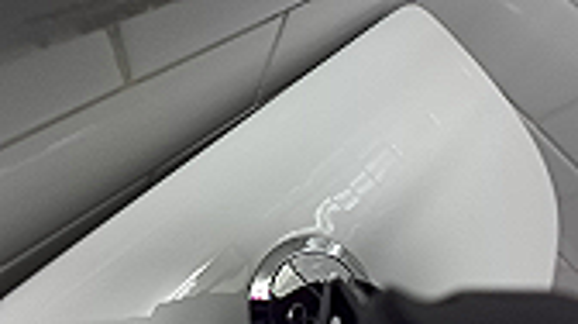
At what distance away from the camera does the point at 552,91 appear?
0.253m

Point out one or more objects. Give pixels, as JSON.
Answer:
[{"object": "flush button", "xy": [307, 280]}]

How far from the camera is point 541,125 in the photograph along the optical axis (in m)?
0.270

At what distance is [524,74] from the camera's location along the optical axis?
262mm

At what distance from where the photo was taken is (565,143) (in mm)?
264

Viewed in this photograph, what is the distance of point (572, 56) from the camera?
234mm

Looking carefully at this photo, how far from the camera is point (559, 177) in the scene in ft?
0.921
